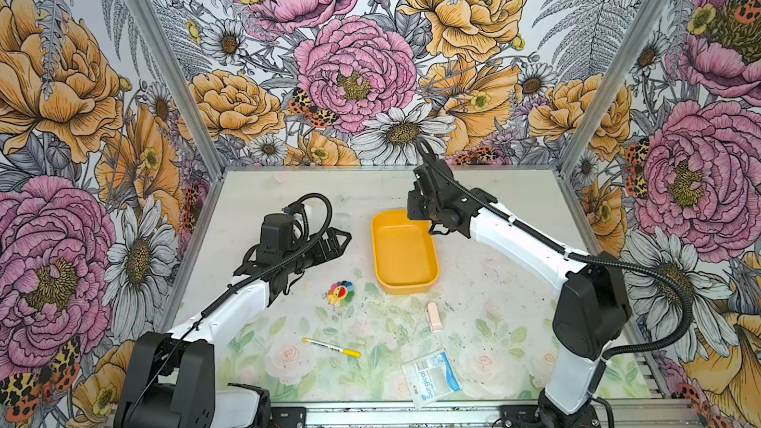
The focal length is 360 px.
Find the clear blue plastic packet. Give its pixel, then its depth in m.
(430, 377), 0.812 m
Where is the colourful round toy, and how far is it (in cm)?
(340, 294), 93.1 cm
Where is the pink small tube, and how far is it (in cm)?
(434, 316), 88.1 cm
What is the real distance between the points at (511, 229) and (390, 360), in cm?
46.1
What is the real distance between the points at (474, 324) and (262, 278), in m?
0.547
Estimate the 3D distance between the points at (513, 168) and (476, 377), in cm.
73.8
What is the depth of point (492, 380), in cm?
82.1
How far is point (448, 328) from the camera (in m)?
0.889
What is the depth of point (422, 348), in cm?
86.1
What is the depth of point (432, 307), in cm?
88.7
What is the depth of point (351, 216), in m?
1.113
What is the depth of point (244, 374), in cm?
82.0
